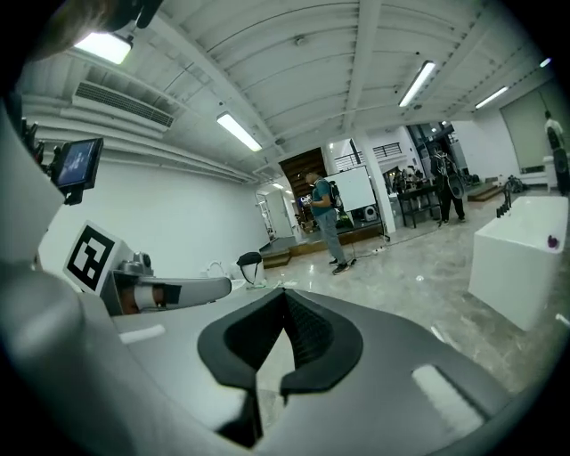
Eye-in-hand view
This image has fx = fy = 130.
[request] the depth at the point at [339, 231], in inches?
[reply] 135.2 in
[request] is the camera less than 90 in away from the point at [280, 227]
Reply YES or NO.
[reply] NO
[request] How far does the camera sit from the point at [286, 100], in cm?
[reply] 166.3 cm
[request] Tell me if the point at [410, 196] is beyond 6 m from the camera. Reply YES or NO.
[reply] NO
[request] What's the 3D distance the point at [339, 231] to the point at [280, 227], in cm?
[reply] 240.2 cm
